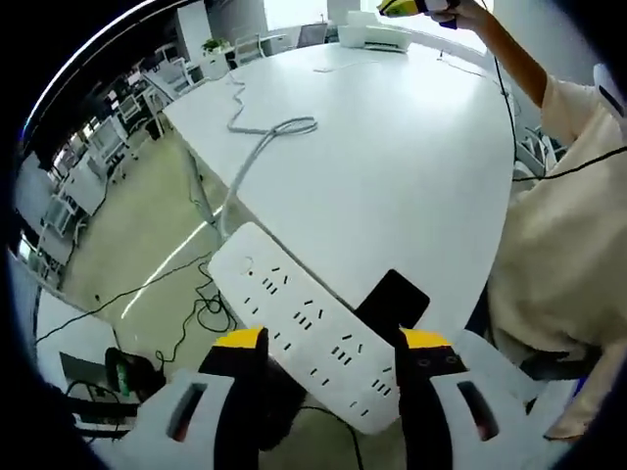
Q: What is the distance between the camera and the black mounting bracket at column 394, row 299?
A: It's about 16.7cm away.
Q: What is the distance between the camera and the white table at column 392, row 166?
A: It's about 24.7cm away.
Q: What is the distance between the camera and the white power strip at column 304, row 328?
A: It's about 14.8cm away.
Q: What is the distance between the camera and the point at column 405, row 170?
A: It's about 24.2cm away.
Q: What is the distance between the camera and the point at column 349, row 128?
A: It's about 29.6cm away.
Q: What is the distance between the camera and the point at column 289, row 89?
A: It's about 41.8cm away.
